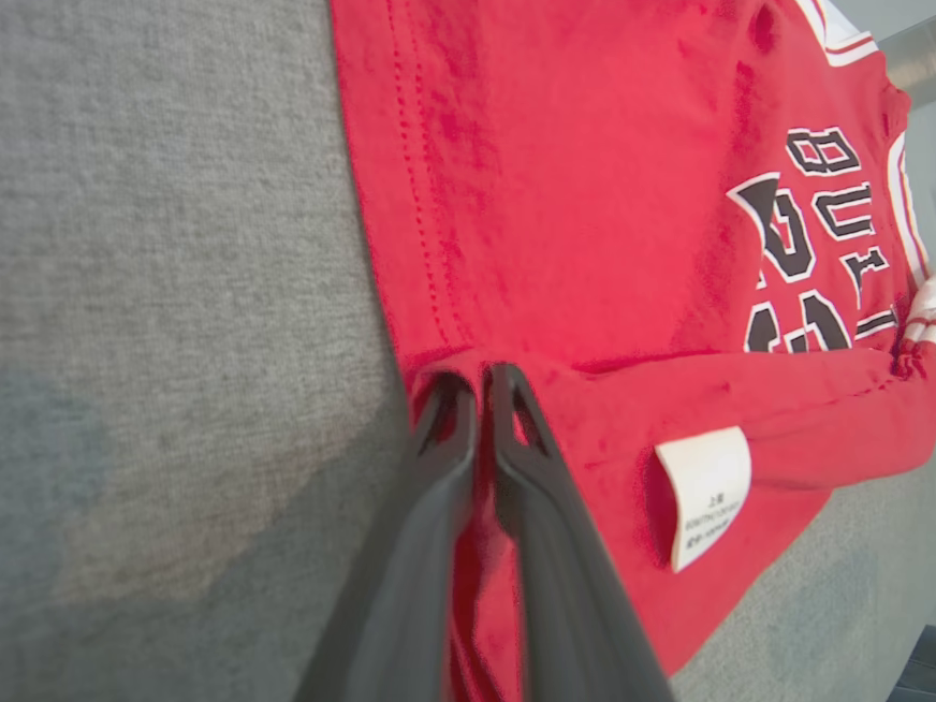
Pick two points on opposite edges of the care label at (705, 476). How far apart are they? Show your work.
Physical span ≈ 2.7 cm
Edge pixels: (700, 435), (715, 542)
Span in the image = √((715 - 700)² + (542 - 435)²) = 108 px
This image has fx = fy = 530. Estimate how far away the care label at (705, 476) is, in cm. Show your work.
Distance from the camera = focal length × physical span / span in the image = 530 × 2.7 / 108 = 13.2 cm
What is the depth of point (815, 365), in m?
0.190
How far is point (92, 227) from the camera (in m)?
0.075
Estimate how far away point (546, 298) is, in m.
0.126
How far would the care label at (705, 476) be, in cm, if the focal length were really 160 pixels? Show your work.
Distance from the camera = focal length × physical span / span in the image = 160 × 2.7 / 108 = 4.0 cm
